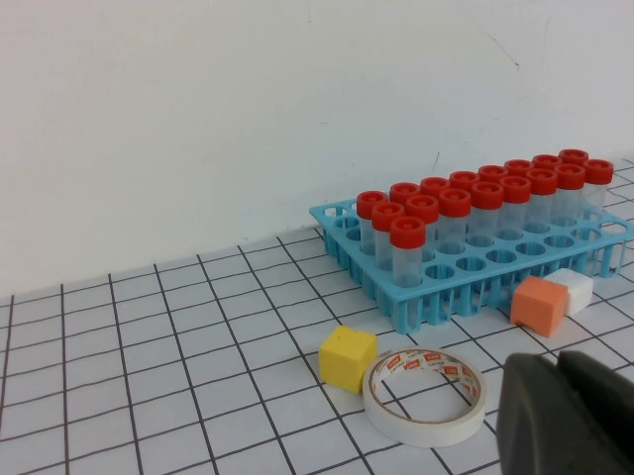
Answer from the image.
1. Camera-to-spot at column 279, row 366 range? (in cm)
50.2 cm
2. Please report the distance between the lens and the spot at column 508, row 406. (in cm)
11.1 cm
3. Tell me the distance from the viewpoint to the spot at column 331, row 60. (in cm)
65.6 cm
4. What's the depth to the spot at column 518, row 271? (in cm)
55.4 cm
